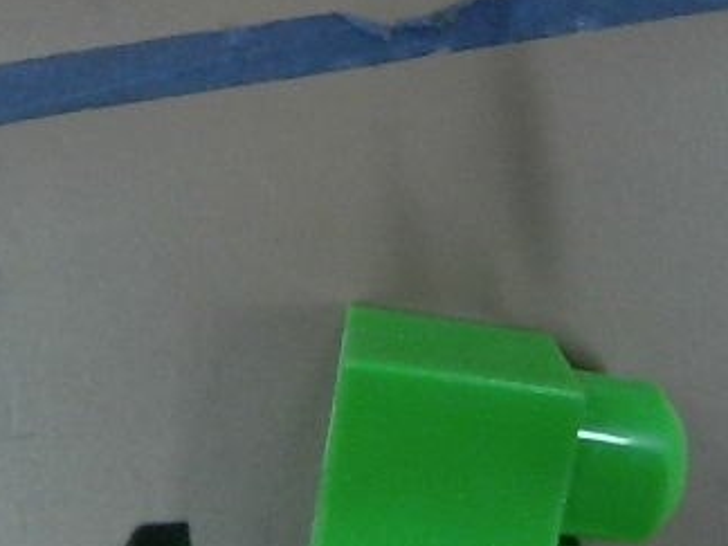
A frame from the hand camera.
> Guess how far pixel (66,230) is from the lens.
Close to 18.7 cm.
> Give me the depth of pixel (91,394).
I'd estimate 19.4 cm.
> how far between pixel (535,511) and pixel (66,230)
It's about 9.3 cm.
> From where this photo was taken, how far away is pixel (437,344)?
17.4 cm.
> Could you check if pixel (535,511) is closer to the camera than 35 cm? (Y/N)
Y
